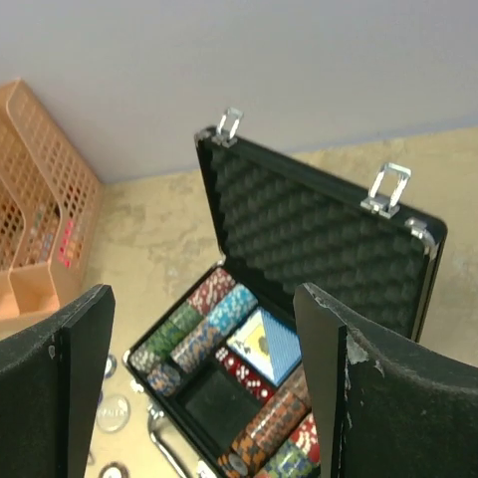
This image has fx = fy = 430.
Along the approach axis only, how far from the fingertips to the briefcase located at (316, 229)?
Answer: 206 millimeters
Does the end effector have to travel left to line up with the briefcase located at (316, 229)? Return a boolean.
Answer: False
